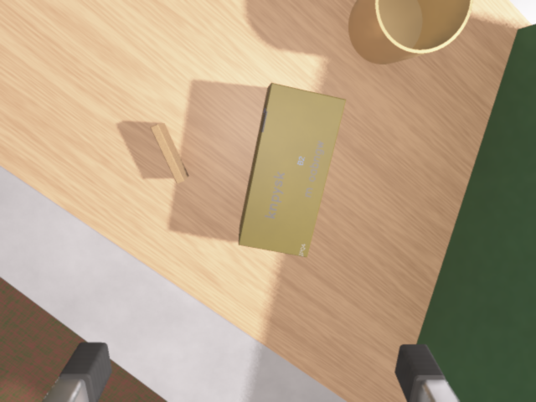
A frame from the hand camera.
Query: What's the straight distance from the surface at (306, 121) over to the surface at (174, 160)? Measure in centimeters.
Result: 12
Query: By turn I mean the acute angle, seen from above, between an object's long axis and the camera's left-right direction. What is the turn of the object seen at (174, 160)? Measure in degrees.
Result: 68
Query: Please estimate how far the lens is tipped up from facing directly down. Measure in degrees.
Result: 14
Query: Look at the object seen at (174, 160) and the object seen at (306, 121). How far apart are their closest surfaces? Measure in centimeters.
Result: 6
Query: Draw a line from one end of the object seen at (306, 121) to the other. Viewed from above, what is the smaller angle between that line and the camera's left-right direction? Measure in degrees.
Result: 78
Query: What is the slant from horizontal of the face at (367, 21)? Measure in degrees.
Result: 89
